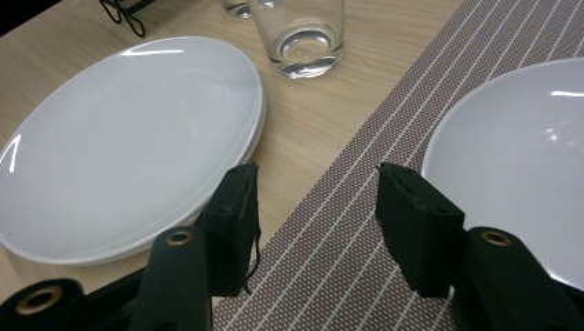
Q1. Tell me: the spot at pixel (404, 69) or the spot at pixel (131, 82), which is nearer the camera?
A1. the spot at pixel (404, 69)

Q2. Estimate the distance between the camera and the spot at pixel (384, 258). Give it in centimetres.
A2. 15.3 centimetres

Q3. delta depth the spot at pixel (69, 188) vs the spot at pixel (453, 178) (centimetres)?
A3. 5.5 centimetres

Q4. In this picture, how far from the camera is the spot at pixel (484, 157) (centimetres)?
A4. 16.6 centimetres

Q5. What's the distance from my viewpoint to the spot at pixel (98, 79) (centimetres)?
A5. 26.8 centimetres

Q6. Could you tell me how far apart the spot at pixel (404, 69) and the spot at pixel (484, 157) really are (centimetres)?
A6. 9.4 centimetres

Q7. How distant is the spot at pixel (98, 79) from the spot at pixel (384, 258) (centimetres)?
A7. 28.0 centimetres

